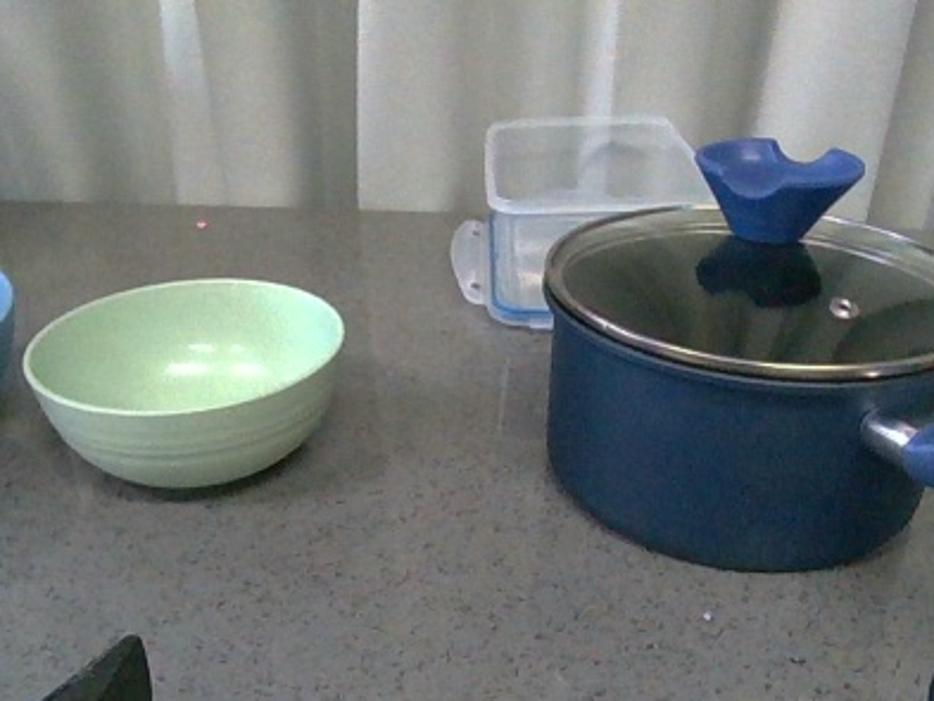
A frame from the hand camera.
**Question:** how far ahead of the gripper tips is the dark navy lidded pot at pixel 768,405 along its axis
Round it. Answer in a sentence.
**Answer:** The gripper's remaining advance to be level with the dark navy lidded pot at pixel 768,405 is 21 cm.

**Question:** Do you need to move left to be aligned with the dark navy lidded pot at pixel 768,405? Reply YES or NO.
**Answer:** NO.

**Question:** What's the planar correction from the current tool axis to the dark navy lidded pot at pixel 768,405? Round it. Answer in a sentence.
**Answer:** It's 10 cm right and 8 cm down in the gripper's frame.

